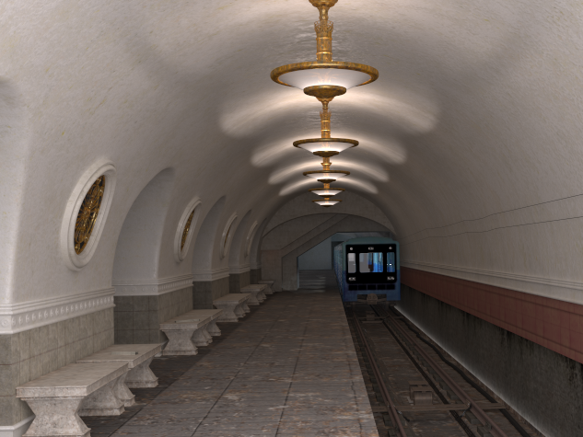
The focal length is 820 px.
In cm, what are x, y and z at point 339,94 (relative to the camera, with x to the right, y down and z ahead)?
(45, -116, 764)

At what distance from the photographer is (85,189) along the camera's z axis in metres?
8.37

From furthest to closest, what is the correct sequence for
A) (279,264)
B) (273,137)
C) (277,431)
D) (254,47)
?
1. (279,264)
2. (273,137)
3. (254,47)
4. (277,431)

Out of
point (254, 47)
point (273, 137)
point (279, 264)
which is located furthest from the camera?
point (279, 264)

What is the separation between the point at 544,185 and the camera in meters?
9.57

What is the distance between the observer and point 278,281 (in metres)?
33.3

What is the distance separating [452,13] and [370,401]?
8425 millimetres

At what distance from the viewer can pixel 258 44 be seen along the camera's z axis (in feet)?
29.6

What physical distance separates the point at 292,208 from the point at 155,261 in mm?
18688

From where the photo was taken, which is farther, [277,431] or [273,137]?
[273,137]

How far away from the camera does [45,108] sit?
21.9ft

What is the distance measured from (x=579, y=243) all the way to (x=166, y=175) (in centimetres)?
614

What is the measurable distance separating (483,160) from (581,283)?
127 inches

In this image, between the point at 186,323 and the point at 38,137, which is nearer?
the point at 38,137

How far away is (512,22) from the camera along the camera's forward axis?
270 inches

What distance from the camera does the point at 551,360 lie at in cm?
1067

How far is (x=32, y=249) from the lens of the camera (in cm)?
760

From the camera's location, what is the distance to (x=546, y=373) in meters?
10.9

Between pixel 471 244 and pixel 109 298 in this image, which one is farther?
pixel 471 244

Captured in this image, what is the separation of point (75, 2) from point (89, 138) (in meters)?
2.38

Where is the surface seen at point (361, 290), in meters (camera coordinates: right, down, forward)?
(2.62, 2.69, 30.44)

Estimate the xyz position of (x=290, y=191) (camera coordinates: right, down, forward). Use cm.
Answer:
(-2, -92, 2828)

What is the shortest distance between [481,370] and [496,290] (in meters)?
2.72
